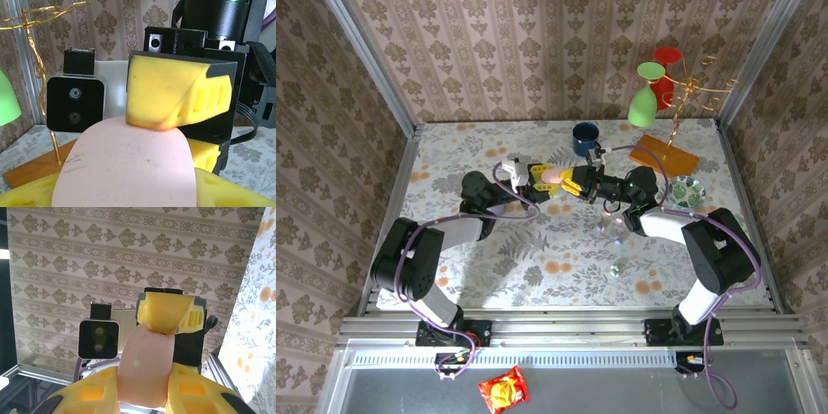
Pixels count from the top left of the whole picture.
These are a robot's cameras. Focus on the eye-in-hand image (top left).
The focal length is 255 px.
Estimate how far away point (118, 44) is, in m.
0.731
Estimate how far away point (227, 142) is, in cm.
15.1
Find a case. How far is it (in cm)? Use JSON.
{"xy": [124, 177], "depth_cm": 6.9}
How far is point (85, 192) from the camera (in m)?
0.065
